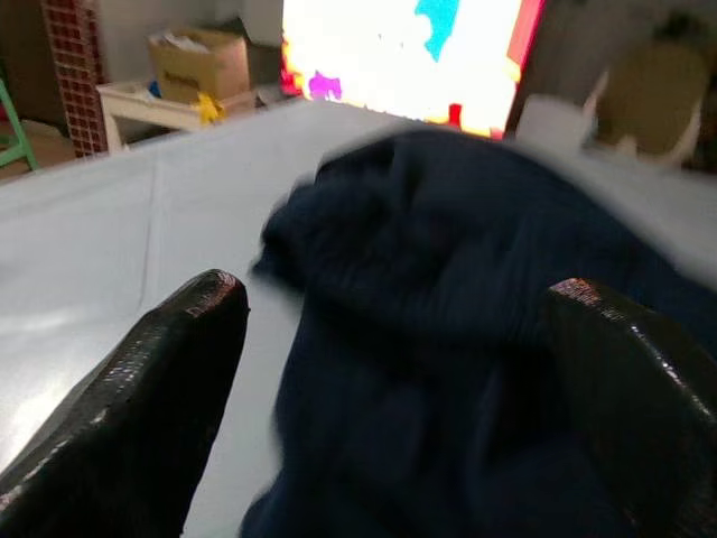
What margin of depth does the spot at (567, 364) have over the spot at (182, 408) (millimetres)? Roughly is fine. Answer in a sentence. -> The depth of the spot at (567, 364) minus the depth of the spot at (182, 408) comes out to 23 mm.
What's the z-distance of the spot at (556, 304) from the camera (millimetres)? Roughly is fine. Answer in a sentence. -> Seen from the camera, the spot at (556, 304) lies at a depth of 97 mm.
Give the depth of the spot at (101, 195) relative to the camera. (in millimetres) Roughly is fine. Answer in a sentence. -> The spot at (101, 195) is at a depth of 290 mm.
Compared with the spot at (193, 175), is the spot at (194, 447) farther from the camera? -> No.
what is distance between the spot at (177, 232) and the spot at (193, 175)
(in millimetres) Roughly is fine. Answer in a sentence. -> Between the spot at (177, 232) and the spot at (193, 175), the distance is 85 mm.
Is the spot at (177, 232) in excess of 500 mm from the lens? -> No.
What's the distance between the spot at (194, 447) and the spot at (567, 364) (millimetres)? Roughly is fine. Answer in a sentence. -> The real-world distance between the spot at (194, 447) and the spot at (567, 364) is approximately 73 mm.
Give an estimate of the distance between the spot at (101, 195) and the spot at (556, 304). (in millimetres) Roughly is fine. Answer in a sentence. -> A straight line from the spot at (101, 195) to the spot at (556, 304) would be 289 mm long.
